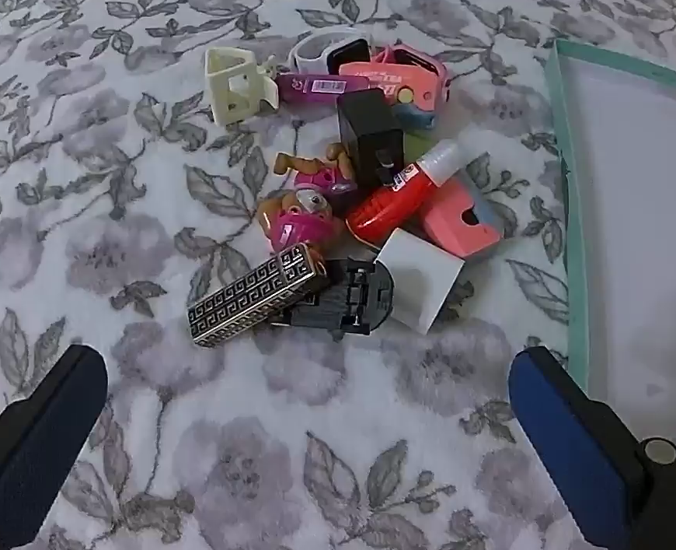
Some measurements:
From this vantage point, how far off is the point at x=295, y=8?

38 cm

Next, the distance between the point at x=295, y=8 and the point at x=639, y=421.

42 cm

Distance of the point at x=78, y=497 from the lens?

22 cm

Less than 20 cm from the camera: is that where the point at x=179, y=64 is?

No

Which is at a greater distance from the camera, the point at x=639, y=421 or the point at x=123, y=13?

The point at x=123, y=13

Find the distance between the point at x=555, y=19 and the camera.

38 cm

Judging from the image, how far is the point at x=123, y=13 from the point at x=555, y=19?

43 cm

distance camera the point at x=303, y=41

34 cm

